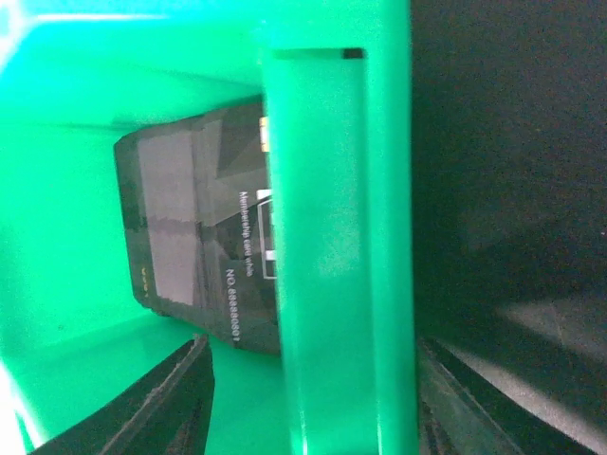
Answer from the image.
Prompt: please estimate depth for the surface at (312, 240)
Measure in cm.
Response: 7.2 cm

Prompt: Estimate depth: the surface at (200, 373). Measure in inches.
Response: 3.3 in

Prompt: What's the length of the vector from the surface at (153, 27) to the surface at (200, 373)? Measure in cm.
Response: 7.2 cm

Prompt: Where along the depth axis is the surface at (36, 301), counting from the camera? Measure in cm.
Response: 17.0 cm

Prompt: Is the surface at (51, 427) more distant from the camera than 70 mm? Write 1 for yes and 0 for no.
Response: 1

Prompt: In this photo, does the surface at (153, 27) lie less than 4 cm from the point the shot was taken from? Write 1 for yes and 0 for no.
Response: 0

